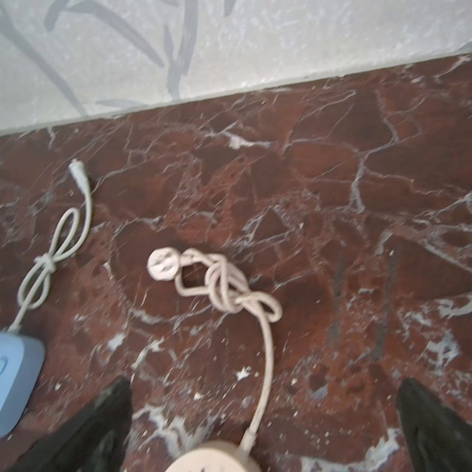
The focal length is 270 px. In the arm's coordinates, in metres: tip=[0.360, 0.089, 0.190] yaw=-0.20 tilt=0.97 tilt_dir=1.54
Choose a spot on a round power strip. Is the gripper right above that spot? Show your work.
Round power strip: pixel (217, 456)
Spot straight below the gripper: (302, 387)
Error right in the picture ≈ -0.070 m
Error up in the picture ≈ -0.047 m
Picture right, in the arm's axes = (cos(yaw), sin(yaw)) = (cos(-0.20), sin(-0.20)) = (0.980, -0.199)
Picture up, in the arm's axes = (-sin(yaw), cos(yaw)) = (0.199, 0.980)
Move = error right × picture right + error up × picture up = -0.070 × (0.980, -0.199) + (-0.047) × (0.199, 0.980) = (-0.078, -0.032) m
Target = tip + move = (0.360, 0.089) + (-0.078, -0.032) = (0.282, 0.057) m
Length of the move = √((-0.078)² + (-0.032)²) = 0.084 m
Lined up (within 0.02 m)? 0.084 ≥ 0.02, so no
